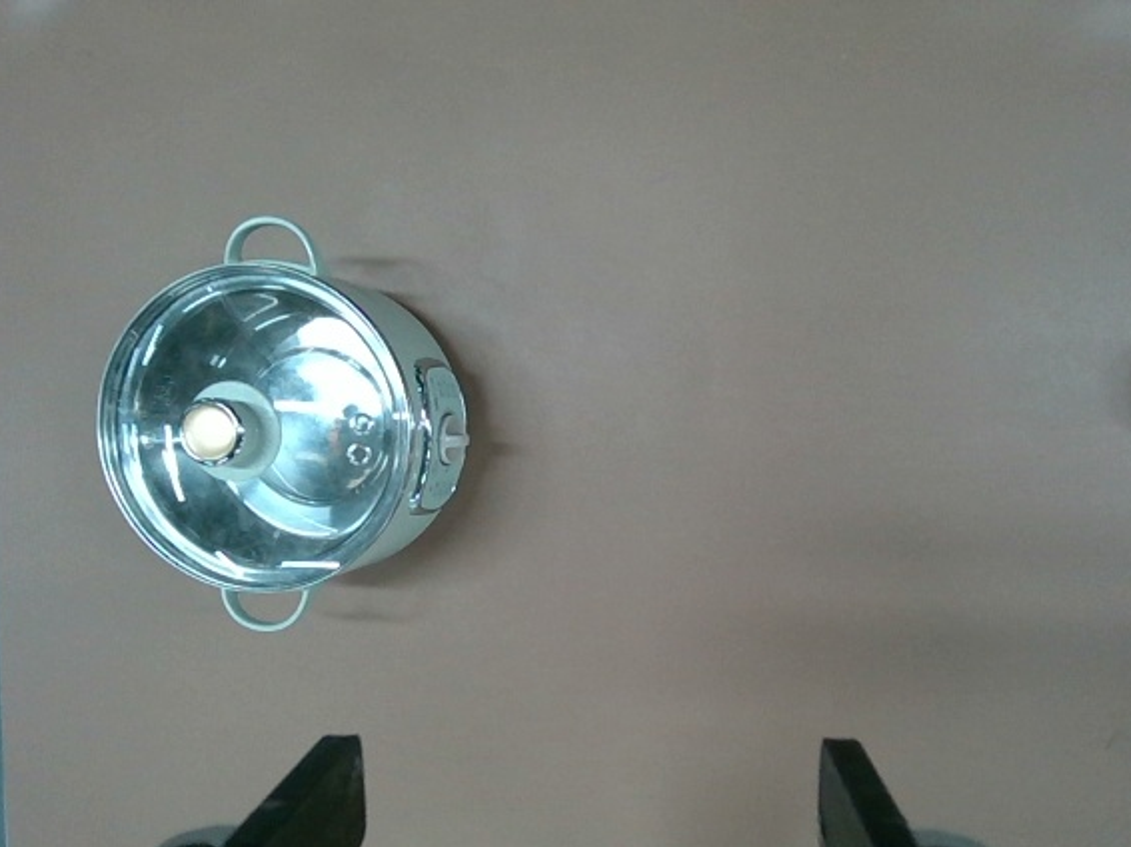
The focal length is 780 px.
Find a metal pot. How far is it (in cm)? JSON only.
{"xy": [342, 414], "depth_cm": 64.3}
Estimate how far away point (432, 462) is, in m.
0.586
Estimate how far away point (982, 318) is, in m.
0.647
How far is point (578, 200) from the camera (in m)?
0.663
